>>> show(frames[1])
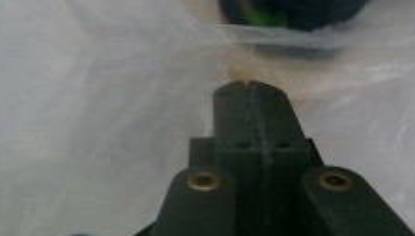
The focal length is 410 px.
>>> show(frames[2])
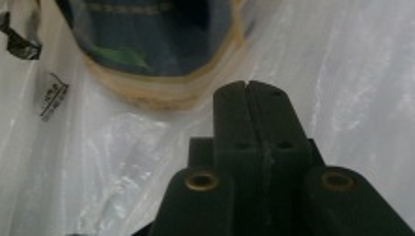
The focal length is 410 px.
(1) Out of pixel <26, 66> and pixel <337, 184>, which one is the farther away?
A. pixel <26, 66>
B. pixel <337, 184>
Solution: A.
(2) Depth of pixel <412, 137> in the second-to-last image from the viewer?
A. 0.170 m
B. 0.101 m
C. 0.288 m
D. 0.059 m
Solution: A.
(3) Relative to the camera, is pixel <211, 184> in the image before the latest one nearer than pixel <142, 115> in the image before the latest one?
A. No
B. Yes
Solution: B.
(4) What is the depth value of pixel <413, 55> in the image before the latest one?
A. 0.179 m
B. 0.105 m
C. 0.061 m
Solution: A.
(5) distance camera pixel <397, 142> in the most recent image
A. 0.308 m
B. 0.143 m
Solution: B.
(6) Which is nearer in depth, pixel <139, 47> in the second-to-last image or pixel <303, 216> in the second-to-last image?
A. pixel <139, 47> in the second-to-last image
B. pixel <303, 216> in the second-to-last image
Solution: B.
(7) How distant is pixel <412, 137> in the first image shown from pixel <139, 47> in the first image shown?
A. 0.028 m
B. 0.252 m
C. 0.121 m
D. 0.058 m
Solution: C.
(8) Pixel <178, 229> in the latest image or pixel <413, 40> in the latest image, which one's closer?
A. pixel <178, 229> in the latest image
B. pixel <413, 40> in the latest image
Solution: A.
